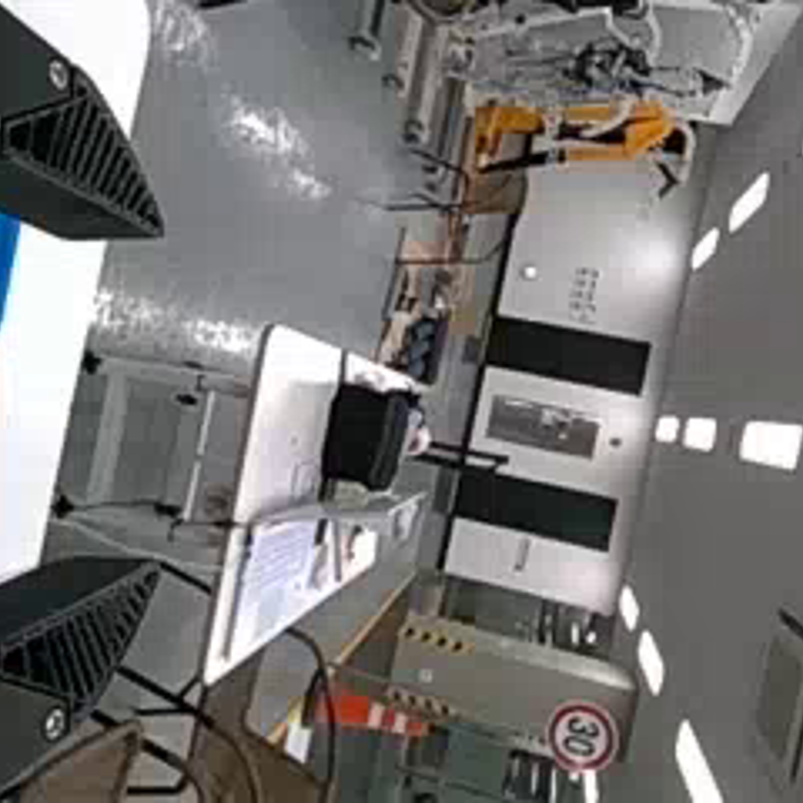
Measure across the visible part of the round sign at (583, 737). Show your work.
Physical span: about 44.8 cm
Endpoints: (550, 737), (617, 737)
Span in the image = 617 - 550 = 67 px
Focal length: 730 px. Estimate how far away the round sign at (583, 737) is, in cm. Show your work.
Distance from the camera = focal length * physical span / span in the image = 730 * 44.8 / 67 = 488.1 cm
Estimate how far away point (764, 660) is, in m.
4.26
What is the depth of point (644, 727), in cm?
664.8
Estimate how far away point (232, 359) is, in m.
2.71
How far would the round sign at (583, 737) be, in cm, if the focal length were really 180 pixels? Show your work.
Distance from the camera = focal length * physical span / span in the image = 180 * 44.8 / 67 = 120.4 cm
